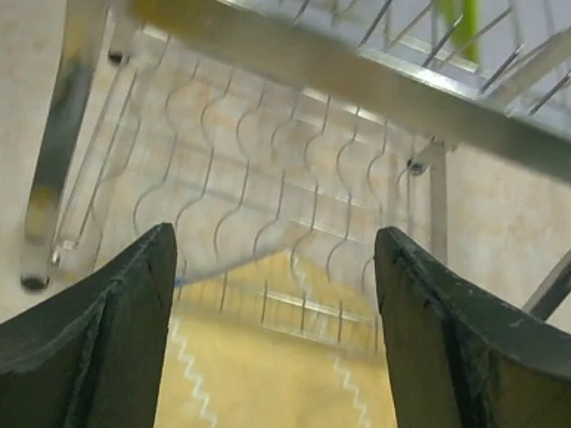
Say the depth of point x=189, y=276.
0.550 m

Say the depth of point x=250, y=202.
0.612 m

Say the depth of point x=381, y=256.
0.141 m

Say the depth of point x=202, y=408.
0.496 m

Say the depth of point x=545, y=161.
0.289 m

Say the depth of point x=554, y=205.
0.805 m

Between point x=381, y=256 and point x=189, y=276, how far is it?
0.427 m

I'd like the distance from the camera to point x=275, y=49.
0.240 m

